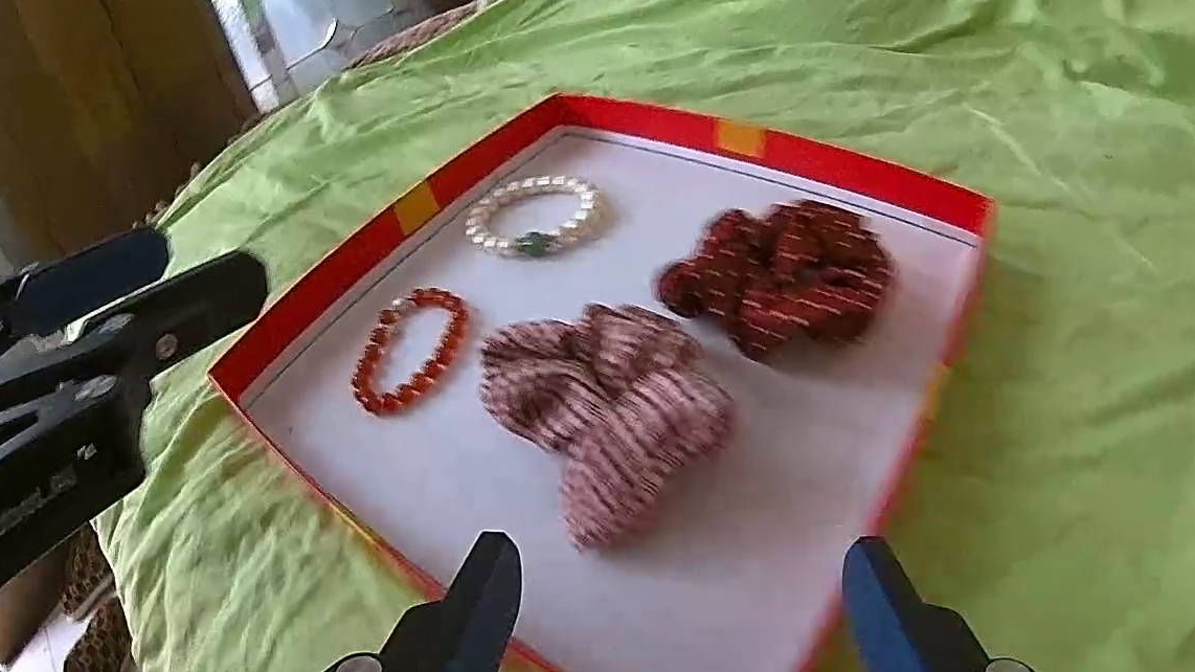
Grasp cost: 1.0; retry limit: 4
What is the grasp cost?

The grasp cost is 1.0.

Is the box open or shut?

The box is open, with its contents in plain view.

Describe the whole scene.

A shallow red-edged box with a white inside sits on a rumpled green cloth, holding two beaded bracelets and two fabric scrunchies. One bracelet is pale with a green bead and the other is orange-red, while one scrunchie is striped pink and the other is dark red. Black gripper parts show at the left and bottom edges.

Tell me if the object at pixel (x=615, y=404) would slide into a 3 inches opening without touching the sides. Format: JSON

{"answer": true}

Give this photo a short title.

Accessories in a shallow box

